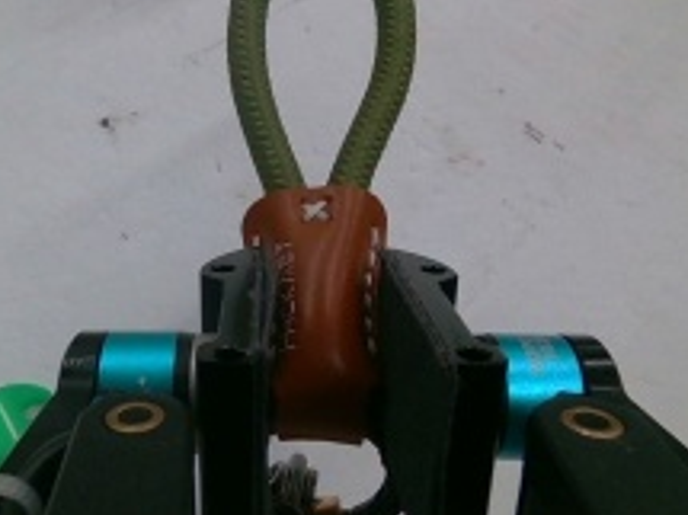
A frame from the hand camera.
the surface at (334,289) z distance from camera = 10 cm
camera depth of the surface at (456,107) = 25 cm
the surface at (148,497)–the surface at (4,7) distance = 23 cm
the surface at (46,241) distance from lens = 19 cm
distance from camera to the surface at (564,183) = 24 cm
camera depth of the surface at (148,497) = 6 cm
